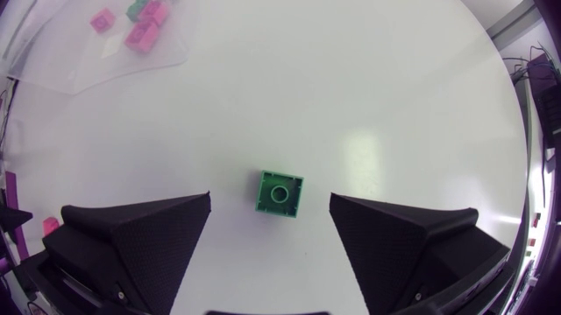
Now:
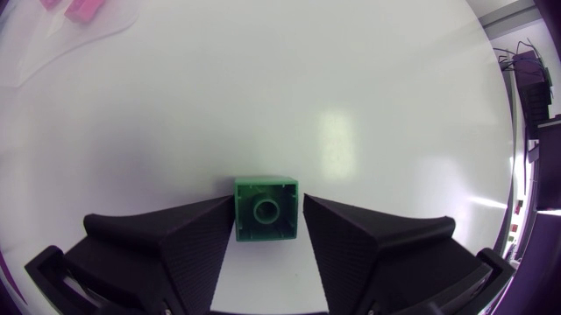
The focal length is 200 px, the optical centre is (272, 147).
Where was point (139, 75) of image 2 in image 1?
[196, 100]
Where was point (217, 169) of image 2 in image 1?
[252, 167]
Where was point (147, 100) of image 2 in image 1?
[203, 118]
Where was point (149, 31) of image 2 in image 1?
[201, 67]
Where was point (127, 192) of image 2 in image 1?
[182, 181]
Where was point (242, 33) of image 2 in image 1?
[270, 72]
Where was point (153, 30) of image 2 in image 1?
[204, 66]
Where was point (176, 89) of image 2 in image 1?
[224, 112]
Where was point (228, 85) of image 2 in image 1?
[261, 110]
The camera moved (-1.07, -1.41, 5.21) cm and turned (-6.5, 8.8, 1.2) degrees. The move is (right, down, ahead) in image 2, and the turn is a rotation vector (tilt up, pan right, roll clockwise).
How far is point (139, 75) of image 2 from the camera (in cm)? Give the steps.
Match in image 1: (196, 100)
Lens distortion: too large to triangulate
Estimated depth ~ 10.6 cm
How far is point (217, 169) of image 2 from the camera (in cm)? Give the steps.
Match in image 1: (252, 167)
Lens distortion: small
With the camera's turn undone = (252, 167) rotated by (6.5, -8.8, -1.2) degrees = (221, 145)
Parallax in y = 145 - 169 = -24 px
Pixels from centre = 145 - 147 = -2 px
Depth = (focal length * move down - pixels from centre * move ahead) / parallax = (200 * (-1.41) - (-2) * 5.21) / (-24) = (-282 - (-10.42)) / (-24) = -271.58 / (-24) = 11.3 cm
